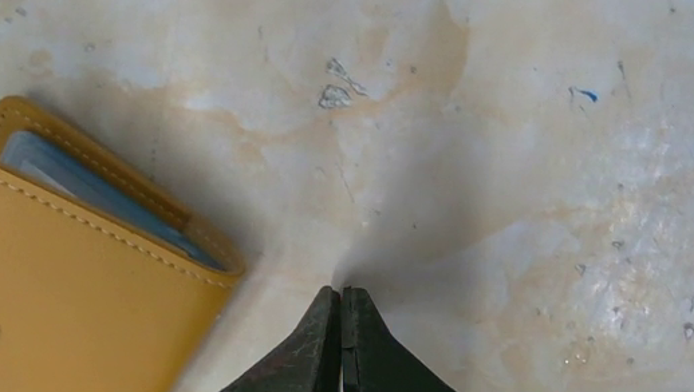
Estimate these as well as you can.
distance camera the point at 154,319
14.0 cm

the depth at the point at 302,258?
15.3 cm

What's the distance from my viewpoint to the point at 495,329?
14.5 cm

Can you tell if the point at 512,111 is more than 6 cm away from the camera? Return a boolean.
true

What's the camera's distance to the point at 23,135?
15.2 cm

